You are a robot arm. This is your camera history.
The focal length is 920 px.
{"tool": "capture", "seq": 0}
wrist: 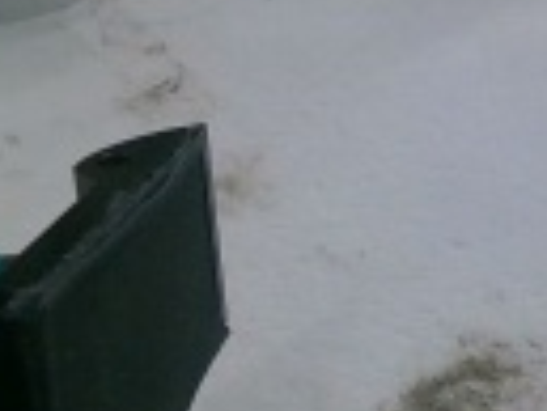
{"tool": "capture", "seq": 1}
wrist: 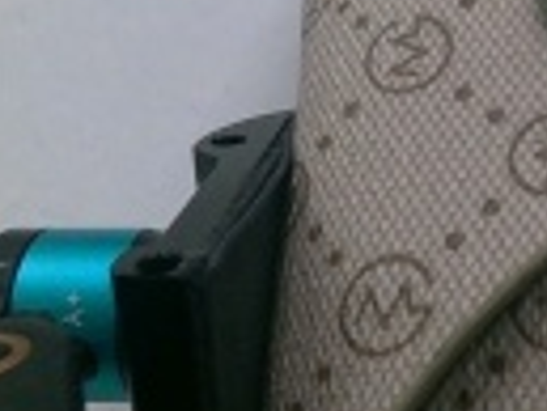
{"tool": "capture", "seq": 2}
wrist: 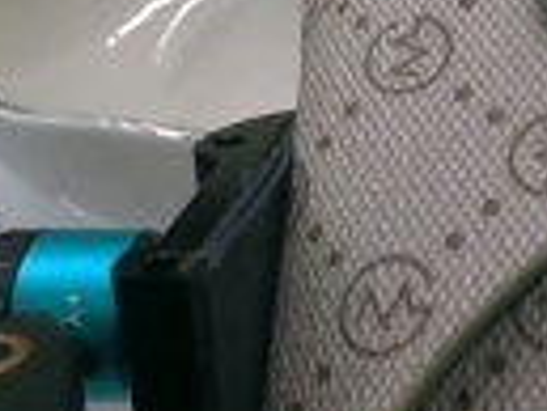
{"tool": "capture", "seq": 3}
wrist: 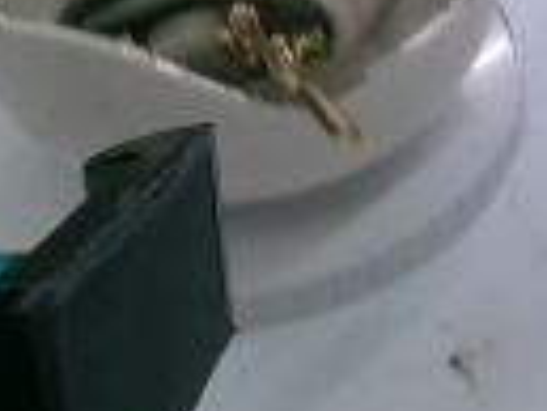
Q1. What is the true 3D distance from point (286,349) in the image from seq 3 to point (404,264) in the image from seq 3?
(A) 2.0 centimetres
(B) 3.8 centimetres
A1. (B)

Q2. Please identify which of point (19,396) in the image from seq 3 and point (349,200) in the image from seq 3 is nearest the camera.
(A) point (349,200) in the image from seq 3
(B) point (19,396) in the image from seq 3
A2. (B)

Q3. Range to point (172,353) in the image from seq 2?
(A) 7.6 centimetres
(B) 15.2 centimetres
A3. (A)

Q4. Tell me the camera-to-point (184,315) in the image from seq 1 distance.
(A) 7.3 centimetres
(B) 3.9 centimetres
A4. (A)

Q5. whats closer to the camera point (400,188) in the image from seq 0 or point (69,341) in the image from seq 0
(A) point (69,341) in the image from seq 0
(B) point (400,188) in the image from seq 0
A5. (A)

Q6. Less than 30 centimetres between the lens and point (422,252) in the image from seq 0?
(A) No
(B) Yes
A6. (B)

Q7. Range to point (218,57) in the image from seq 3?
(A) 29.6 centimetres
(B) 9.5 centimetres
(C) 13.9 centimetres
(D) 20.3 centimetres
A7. (D)

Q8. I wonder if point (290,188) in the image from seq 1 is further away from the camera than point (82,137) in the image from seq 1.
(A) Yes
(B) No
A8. (B)

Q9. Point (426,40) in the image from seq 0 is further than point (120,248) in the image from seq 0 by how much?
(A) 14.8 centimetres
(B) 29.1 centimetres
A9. (A)

